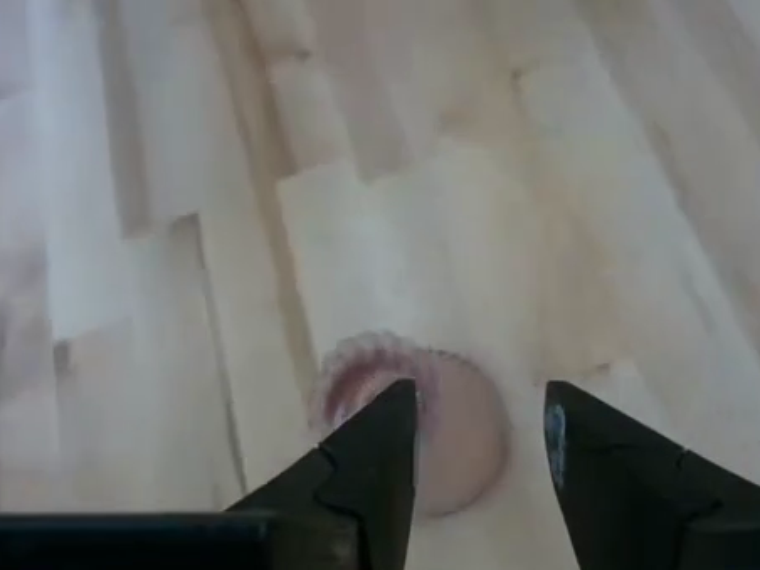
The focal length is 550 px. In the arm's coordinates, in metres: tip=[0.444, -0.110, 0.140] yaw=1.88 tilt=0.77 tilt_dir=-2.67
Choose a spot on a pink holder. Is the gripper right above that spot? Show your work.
Pink holder: pixel (454, 427)
Spot straight below the gripper: (506, 473)
Offset right in the picture ≈ -0.020 m
Offset up in the picture ≈ 0.018 m
Picture right, in the arm's axes = (cos(yaw), sin(yaw)) = (cos(1.88), sin(1.88)) = (-0.304, 0.953)
Picture up, in the arm's axes = (-sin(yaw), cos(yaw)) = (-0.953, -0.304)
Move = offset right · picture right + offset up · picture up = -0.020 · (-0.304, 0.953) + 0.018 · (-0.953, -0.304) = (-0.011, -0.025) m
New position = tip + move = (0.444, -0.110) + (-0.011, -0.025) = (0.433, -0.135) m
Distance to move = √((-0.011)² + (-0.025)²) = 0.027 m
Lined up (within 0.02 m)? 0.027 ≥ 0.02, so no
